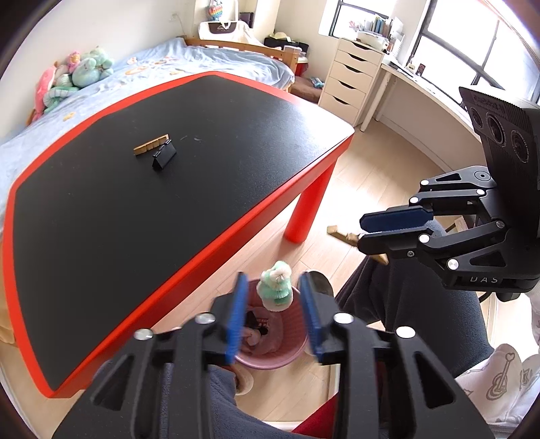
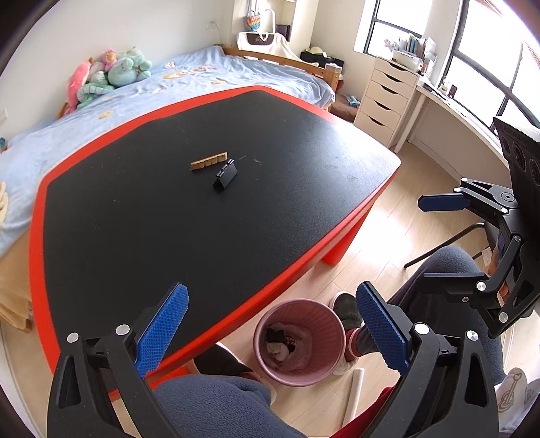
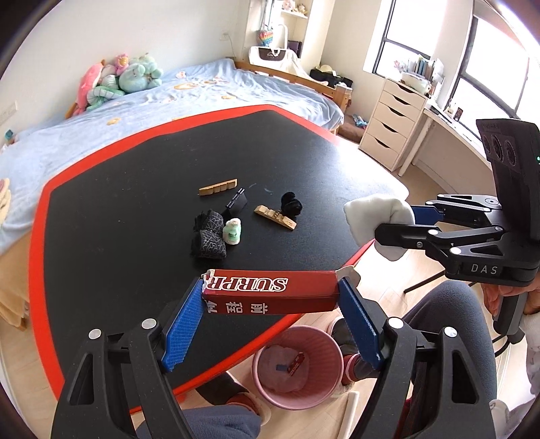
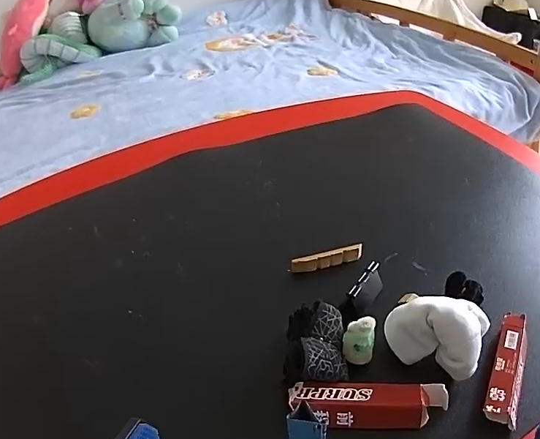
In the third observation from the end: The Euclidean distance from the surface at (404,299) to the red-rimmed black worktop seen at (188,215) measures 357 mm.
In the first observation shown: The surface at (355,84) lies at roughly 1142 mm from the camera.
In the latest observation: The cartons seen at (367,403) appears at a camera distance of 234 mm.
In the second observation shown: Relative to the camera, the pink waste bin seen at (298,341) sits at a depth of 542 mm.
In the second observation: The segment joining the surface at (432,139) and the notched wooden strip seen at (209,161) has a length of 2089 mm.
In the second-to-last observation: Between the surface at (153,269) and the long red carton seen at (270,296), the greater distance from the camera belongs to the surface at (153,269).
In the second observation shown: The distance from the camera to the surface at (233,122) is 397 mm.
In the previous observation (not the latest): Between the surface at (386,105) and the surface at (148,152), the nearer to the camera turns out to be the surface at (148,152).
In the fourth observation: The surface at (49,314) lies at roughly 331 mm from the camera.
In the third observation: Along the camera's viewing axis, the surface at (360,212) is 143 mm out.
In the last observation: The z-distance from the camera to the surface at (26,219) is 449 mm.
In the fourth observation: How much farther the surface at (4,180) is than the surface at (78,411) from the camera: 389 mm.
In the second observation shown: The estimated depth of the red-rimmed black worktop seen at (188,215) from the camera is 243 mm.
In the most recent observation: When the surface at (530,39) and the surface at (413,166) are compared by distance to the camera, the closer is the surface at (413,166).
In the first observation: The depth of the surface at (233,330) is 74 mm.
